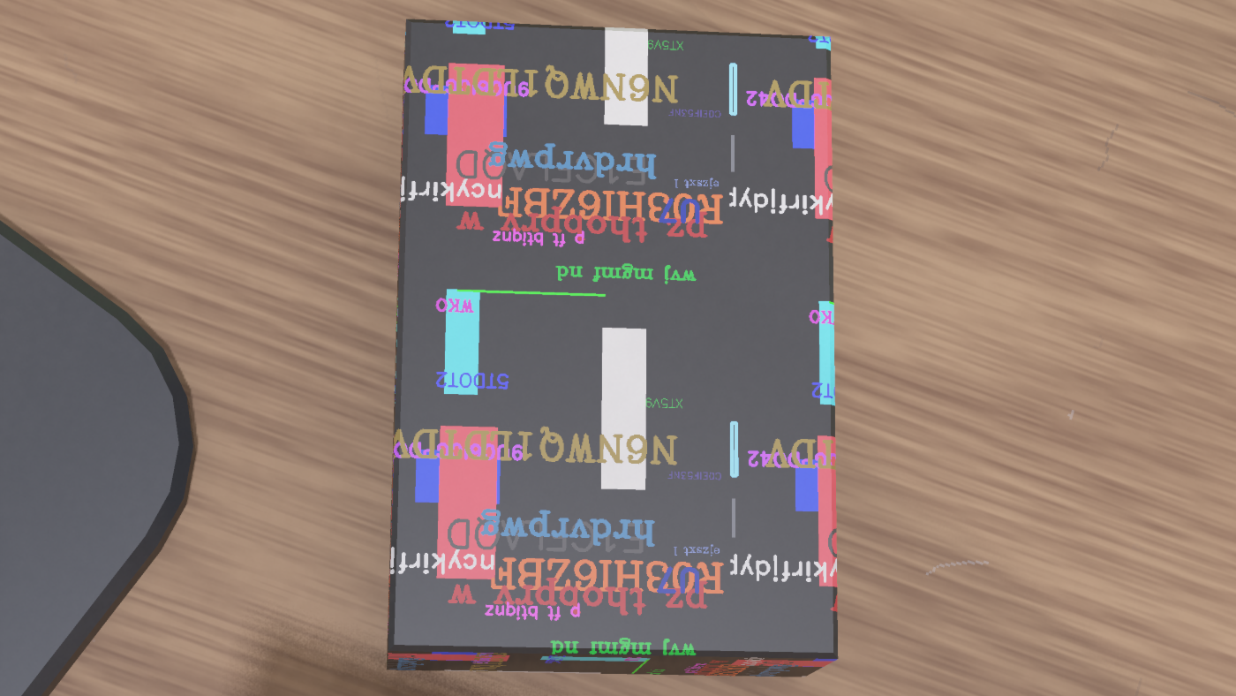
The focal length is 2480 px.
The camera's distance to the box at <614, 353> comes out to 36cm.
The image puts the spot at <88, 596> at a depth of 37cm.
From the lens, the spot at <271, 185> is about 39cm away.
